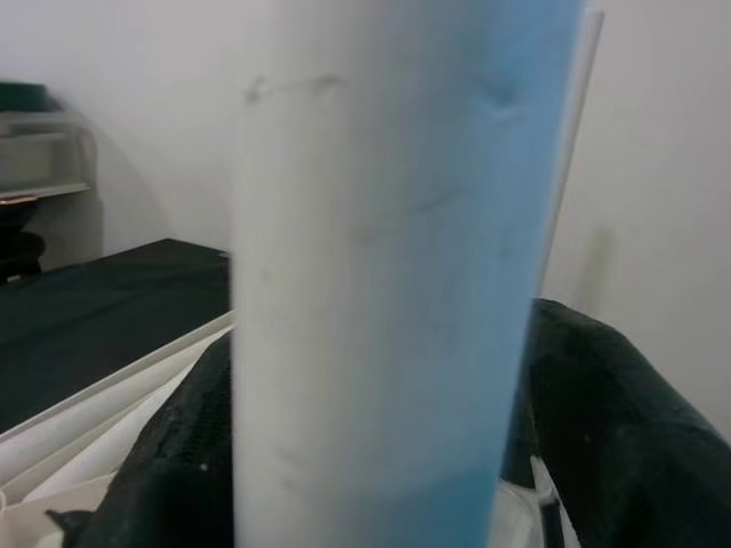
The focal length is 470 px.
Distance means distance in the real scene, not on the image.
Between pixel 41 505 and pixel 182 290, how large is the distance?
445 millimetres

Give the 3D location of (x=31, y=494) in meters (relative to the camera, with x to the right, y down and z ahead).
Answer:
(-0.261, 0.170, 0.353)

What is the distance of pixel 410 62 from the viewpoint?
0.050m

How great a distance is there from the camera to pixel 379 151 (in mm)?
53

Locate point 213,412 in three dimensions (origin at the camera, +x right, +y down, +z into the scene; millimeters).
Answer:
(-22, 20, 65)

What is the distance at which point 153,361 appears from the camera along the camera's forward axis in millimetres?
559

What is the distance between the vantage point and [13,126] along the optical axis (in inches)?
30.71

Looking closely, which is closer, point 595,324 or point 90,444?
point 595,324

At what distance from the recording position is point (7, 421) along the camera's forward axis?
45.2cm

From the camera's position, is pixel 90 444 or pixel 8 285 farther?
pixel 8 285

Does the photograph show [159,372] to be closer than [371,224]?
No

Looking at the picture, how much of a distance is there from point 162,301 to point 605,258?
671mm

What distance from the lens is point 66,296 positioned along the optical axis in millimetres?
745

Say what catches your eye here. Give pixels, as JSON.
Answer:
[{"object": "leg", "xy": [388, 285]}]

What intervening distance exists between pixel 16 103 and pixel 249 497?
39.64 inches

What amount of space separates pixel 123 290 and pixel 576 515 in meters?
0.817

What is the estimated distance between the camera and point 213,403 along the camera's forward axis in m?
0.066

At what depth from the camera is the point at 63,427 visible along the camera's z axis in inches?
17.09
